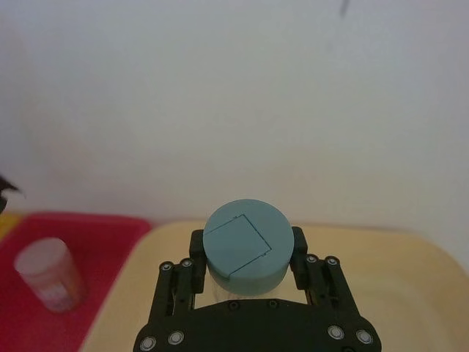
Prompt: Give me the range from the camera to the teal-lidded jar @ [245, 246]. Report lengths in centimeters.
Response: I'd estimate 15.7 cm.

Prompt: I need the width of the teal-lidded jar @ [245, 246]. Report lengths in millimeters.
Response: 49 mm, roughly.

